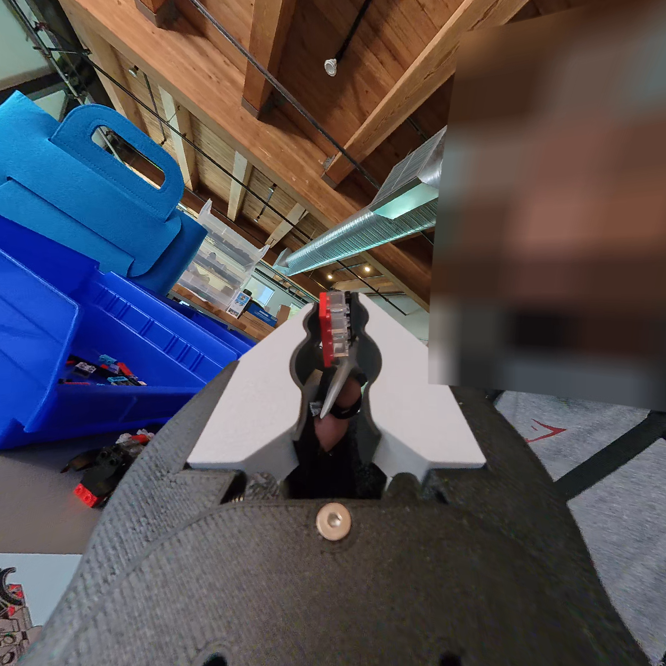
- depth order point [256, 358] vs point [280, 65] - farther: Point [280, 65]
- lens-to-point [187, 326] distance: 0.383m
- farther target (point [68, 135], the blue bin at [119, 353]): Point [68, 135]
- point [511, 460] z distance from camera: 0.064m
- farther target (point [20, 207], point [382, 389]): Point [20, 207]
